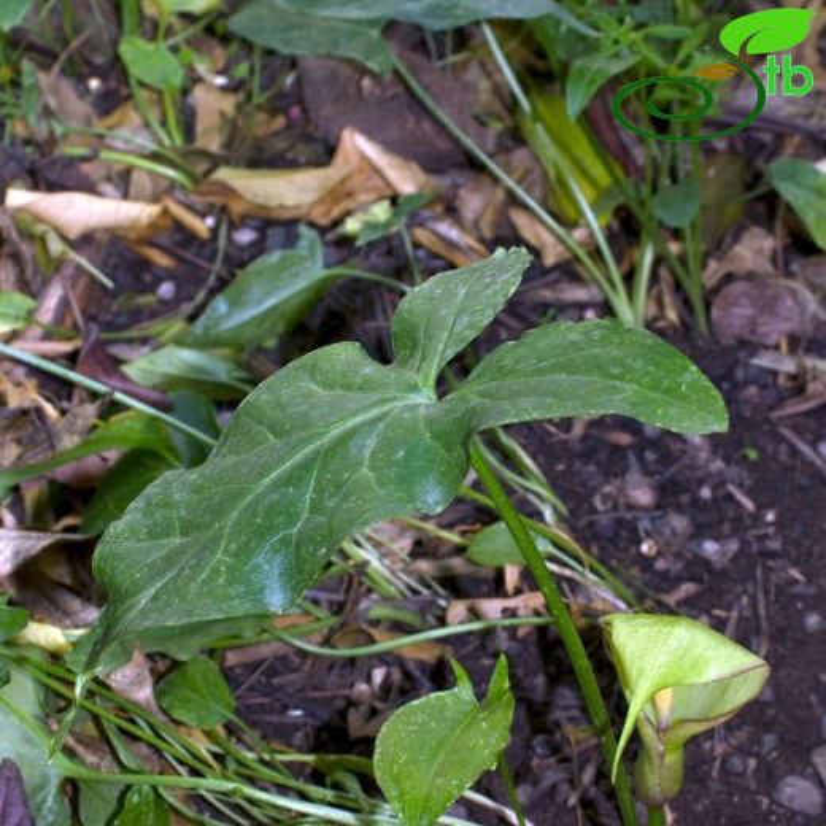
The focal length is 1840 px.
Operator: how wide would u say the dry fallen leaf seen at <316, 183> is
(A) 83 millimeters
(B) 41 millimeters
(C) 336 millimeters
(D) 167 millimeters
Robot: B
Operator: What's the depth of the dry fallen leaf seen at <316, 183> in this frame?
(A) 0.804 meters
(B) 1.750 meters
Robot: A
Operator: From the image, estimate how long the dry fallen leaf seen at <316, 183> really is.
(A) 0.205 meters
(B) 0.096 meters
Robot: B
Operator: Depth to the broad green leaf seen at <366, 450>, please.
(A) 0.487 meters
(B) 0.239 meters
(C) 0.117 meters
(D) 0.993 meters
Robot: A
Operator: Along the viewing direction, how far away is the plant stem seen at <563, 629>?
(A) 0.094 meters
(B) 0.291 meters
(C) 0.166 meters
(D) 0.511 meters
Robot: D
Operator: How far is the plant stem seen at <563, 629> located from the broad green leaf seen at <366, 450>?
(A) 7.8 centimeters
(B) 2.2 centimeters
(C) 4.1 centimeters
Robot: A
